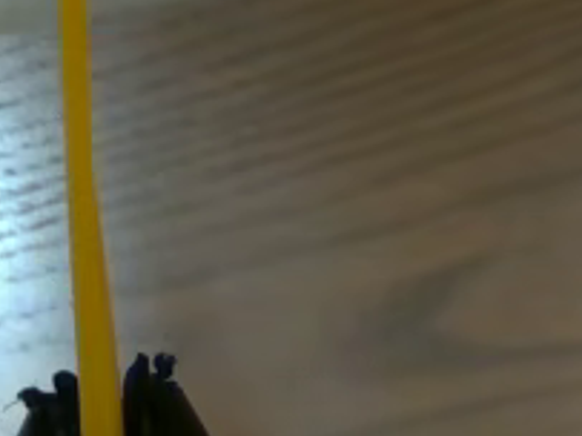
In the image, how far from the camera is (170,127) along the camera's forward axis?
7.60 inches

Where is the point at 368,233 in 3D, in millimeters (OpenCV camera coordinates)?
(17, 3, 229)

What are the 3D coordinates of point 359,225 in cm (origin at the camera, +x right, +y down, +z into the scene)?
(1.5, 0.1, 22.6)

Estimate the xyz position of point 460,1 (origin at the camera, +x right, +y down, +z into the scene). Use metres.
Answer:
(0.034, -0.045, 0.200)

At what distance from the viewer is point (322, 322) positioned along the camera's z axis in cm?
24.1

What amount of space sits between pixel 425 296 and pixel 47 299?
0.314ft

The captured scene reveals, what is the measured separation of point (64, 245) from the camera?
0.658ft

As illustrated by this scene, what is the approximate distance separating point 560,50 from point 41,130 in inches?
4.50

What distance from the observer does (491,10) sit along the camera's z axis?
0.204 meters

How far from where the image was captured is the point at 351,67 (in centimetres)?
20.0

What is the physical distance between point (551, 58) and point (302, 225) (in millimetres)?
65

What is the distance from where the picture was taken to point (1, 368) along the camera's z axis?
0.704 ft

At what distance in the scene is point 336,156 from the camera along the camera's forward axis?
212mm

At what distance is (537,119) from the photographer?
0.226 m

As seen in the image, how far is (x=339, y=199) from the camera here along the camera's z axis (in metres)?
0.220

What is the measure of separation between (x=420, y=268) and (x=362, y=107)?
0.051m
